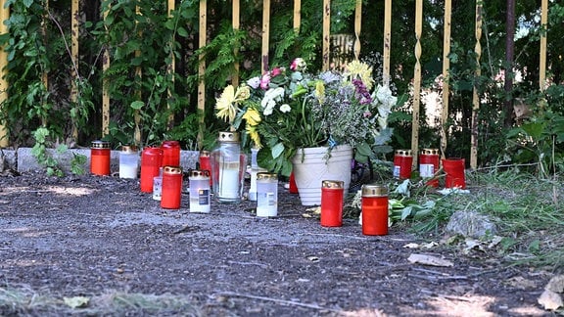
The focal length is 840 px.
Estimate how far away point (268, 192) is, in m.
4.051
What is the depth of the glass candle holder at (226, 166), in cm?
450.0
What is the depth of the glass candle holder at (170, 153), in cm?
496.5
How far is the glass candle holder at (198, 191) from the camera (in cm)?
414.1
